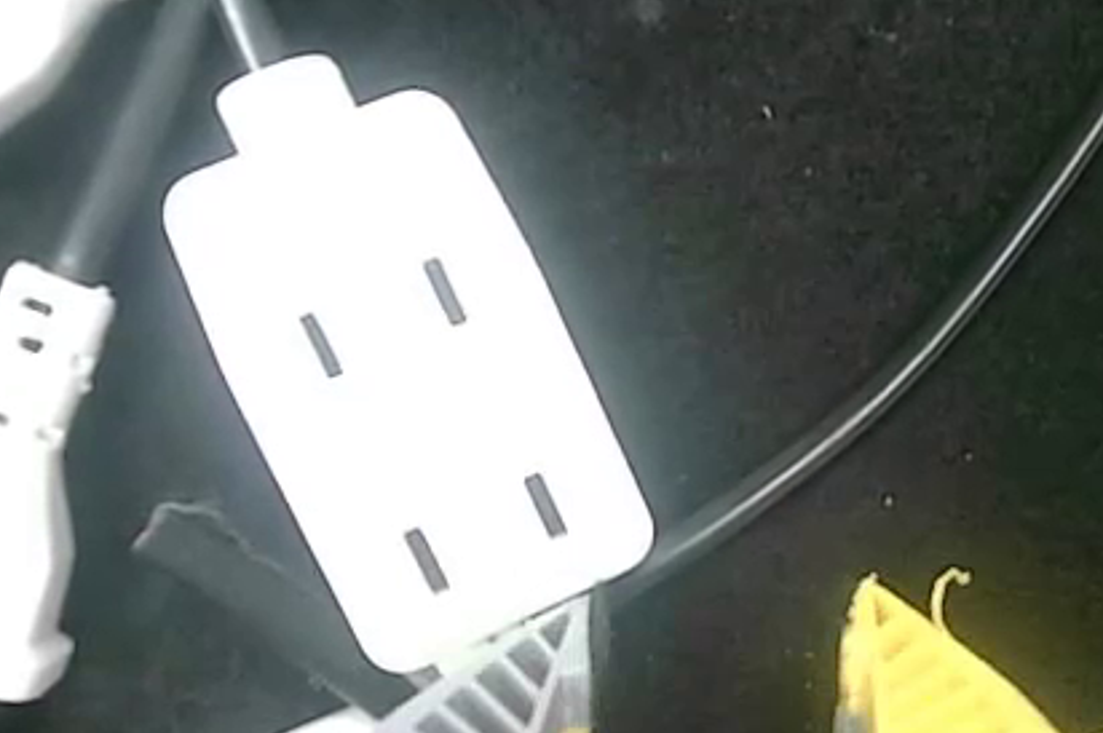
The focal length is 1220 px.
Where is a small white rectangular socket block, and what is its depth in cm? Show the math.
Location: (389, 335)
Opposite edges: (257, 74), (528, 614)
Apparent span = √((528 − 257)² + (614 − 74)²) = 604 px
True span ≈ 5.5 cm
Depth = focal length × true span ÷ apparent span = 1220 × 5.5 ÷ 604 = 11.1 cm
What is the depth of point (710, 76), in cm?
13.5
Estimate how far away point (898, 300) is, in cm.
14.0
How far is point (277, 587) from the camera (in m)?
0.114
